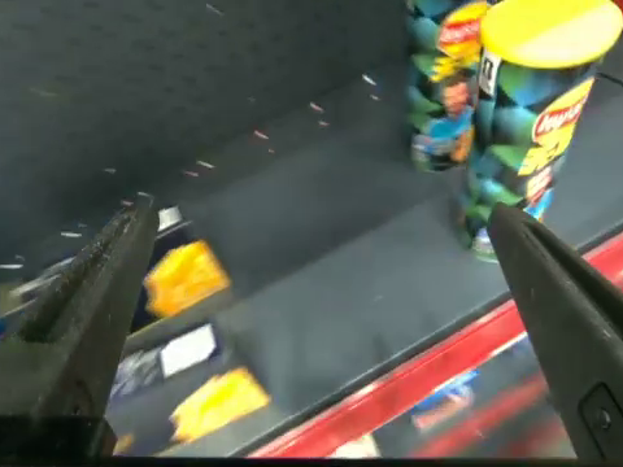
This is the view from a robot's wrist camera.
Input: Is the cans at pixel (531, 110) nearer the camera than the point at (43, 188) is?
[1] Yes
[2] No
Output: 1
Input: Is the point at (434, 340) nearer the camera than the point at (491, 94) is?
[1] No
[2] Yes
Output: 1
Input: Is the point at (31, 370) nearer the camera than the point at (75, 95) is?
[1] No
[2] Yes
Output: 2
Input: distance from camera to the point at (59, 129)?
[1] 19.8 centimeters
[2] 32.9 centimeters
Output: 2
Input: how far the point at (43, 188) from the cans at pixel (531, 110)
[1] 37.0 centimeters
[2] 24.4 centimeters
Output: 1
